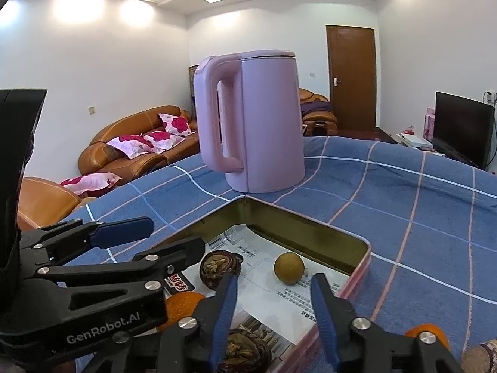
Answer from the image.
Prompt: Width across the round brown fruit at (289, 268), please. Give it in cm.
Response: 2.7 cm

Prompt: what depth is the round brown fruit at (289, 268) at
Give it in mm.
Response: 187 mm

